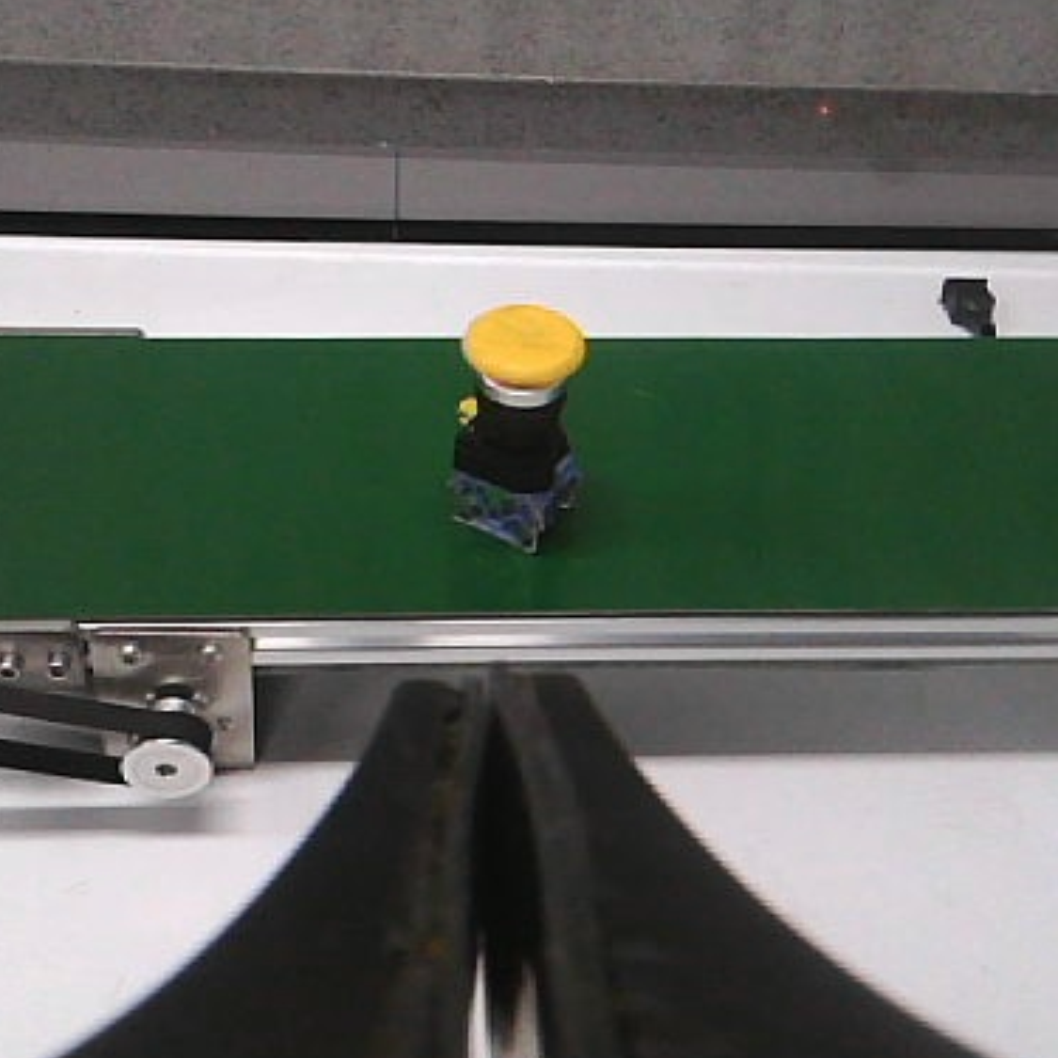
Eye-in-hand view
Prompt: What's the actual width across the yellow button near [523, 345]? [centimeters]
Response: 3.7 centimeters

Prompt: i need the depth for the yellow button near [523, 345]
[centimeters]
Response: 42.4 centimeters

